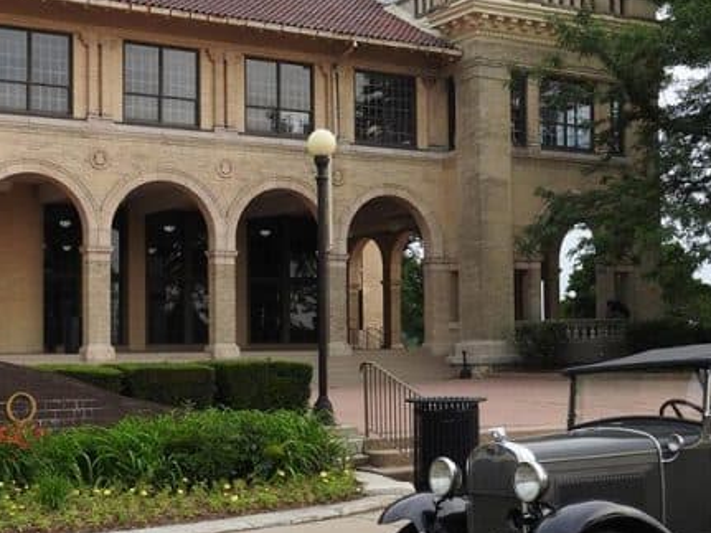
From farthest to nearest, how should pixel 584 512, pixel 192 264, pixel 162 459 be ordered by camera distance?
pixel 192 264, pixel 162 459, pixel 584 512

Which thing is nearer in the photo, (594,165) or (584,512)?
(584,512)

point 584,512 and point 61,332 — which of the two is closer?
point 584,512

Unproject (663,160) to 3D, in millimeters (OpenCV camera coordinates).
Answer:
(7309, -2502, 29762)

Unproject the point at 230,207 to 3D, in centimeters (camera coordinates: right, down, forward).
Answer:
(-304, -144, 3073)

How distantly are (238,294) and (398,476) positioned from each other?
894 inches

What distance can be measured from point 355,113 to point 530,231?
18.1ft

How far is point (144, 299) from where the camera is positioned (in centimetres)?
3488

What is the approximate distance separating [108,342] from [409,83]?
10.9 meters

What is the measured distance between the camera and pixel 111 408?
14512mm

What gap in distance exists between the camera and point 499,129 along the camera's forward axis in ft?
108

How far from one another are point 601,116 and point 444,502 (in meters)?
29.5

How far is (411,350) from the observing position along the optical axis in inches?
1328

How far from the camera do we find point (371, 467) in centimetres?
1496

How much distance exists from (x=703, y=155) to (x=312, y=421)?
18.6 m

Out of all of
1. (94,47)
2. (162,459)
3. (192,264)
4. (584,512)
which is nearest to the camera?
(584,512)

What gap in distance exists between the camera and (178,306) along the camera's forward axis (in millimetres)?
35451

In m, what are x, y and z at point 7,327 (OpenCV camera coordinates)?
(-8.85, 1.55, 32.28)

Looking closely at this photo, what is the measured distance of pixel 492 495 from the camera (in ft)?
22.9

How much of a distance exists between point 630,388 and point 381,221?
106ft

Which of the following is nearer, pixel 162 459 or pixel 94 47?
pixel 162 459

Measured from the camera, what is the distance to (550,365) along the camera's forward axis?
32503 mm

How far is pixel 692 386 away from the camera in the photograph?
7.72 m
